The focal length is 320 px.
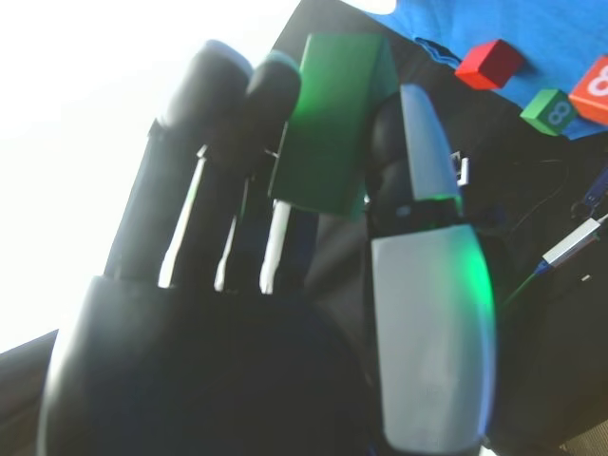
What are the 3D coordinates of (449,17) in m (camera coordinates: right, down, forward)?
(0.123, -0.210, 0.278)

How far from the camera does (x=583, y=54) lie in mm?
202

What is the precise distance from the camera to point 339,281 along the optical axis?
2.877ft

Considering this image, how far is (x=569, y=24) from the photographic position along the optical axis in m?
0.184

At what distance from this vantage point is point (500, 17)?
0.227 metres

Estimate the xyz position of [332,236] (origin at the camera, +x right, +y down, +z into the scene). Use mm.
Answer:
(48, -39, 834)

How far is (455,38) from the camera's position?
1.031 feet

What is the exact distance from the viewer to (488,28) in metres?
0.253

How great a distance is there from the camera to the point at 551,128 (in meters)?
0.287

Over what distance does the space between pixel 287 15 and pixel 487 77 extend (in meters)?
0.372

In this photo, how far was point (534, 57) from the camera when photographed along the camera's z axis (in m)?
0.250

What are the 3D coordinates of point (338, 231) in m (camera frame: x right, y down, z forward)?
(0.064, -0.050, 0.821)

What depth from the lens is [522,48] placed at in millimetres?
248
